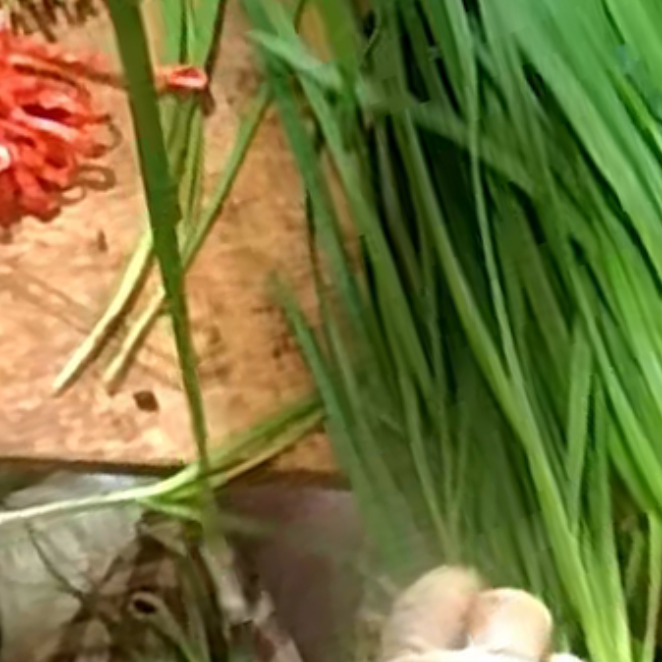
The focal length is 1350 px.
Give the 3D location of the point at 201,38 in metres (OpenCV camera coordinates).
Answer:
(-0.051, -0.114, 0.519)

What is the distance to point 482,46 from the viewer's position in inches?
17.42

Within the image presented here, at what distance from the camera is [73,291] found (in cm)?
47.3

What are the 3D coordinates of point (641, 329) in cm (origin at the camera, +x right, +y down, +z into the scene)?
(9.5, -0.1, 41.1)

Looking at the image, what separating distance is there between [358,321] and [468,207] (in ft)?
0.20

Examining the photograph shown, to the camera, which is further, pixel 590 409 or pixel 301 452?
pixel 301 452

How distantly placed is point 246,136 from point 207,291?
0.06 metres

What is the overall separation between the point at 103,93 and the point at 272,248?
0.09 metres

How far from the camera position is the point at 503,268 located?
16.96 inches

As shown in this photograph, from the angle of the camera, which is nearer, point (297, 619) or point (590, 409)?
point (590, 409)

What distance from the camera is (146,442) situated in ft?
1.49

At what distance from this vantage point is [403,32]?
467 mm

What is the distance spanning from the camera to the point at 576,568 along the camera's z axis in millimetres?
387

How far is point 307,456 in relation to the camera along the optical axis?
452 mm

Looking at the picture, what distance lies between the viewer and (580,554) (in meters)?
0.39

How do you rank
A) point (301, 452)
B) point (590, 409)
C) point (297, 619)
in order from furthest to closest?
point (297, 619)
point (301, 452)
point (590, 409)

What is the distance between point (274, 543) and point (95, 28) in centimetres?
22.7

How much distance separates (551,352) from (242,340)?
110 mm

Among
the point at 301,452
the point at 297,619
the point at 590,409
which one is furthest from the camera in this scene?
the point at 297,619

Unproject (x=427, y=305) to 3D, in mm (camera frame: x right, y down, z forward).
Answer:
(32, -9, 452)

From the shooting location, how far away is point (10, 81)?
0.50m

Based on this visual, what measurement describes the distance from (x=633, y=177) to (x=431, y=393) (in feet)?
0.32
